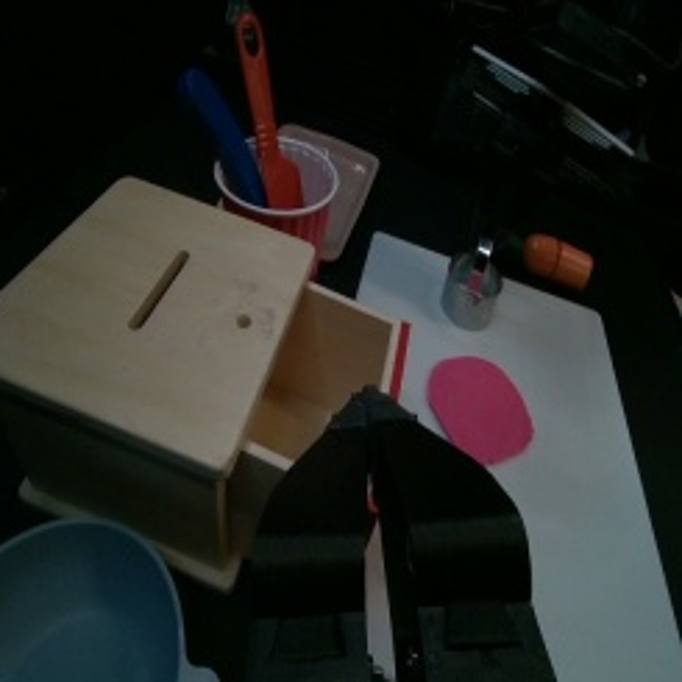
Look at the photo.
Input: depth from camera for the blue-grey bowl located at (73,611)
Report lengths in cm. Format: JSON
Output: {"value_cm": 23.5}
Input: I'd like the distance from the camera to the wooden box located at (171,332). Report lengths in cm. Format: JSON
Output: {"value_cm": 23.6}
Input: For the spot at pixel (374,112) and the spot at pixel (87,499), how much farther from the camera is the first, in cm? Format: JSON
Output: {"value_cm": 47.1}
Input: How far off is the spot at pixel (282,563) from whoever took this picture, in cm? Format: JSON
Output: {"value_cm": 7.2}
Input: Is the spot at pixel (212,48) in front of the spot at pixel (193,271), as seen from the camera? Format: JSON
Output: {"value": false}
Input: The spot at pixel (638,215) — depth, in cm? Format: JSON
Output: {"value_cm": 64.9}
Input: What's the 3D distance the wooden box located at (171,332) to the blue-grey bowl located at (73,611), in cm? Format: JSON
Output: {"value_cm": 12.5}
